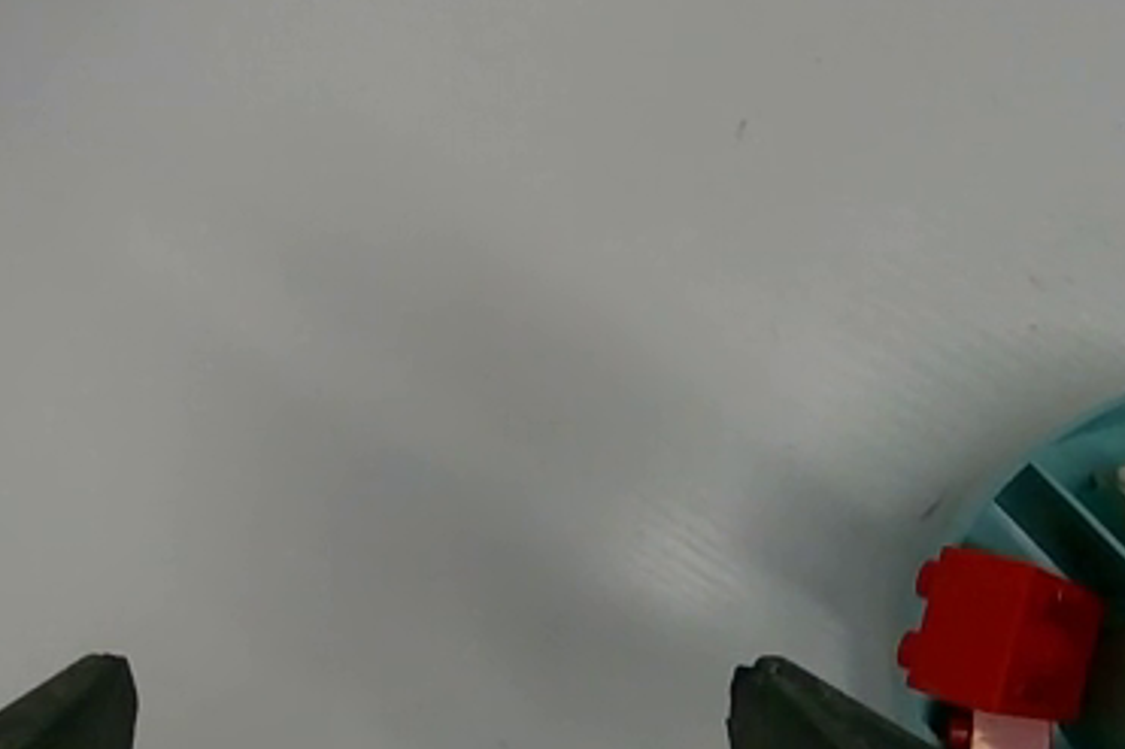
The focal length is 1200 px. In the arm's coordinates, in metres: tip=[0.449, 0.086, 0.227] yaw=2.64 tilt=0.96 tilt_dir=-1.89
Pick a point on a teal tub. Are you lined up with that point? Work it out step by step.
Teal tub: pixel (1023, 486)
Where the gripper would land if lowered vertically: (630, 633)
Error right in the picture ≈ 0.101 m
Error up in the picture ≈ 0.035 m
Picture right, in the arm's axes = (cos(yaw), sin(yaw)) = (cos(2.64), sin(2.64)) = (-0.877, 0.481)
Picture up, in the arm's axes = (-sin(yaw), cos(yaw)) = (-0.481, -0.877)
Move = error right * picture right + error up * picture up = 0.101 * (-0.877, 0.481) + 0.035 * (-0.481, -0.877) = (-0.105, 0.018) m
Target = tip + move = (0.449, 0.086) + (-0.105, 0.018) = (0.344, 0.104) m
Distance to move = sqrt((-0.105)^2 + 0.018^2) = 0.107 m
Lined up (within 0.02 m)? 0.107 >= 0.02, so no
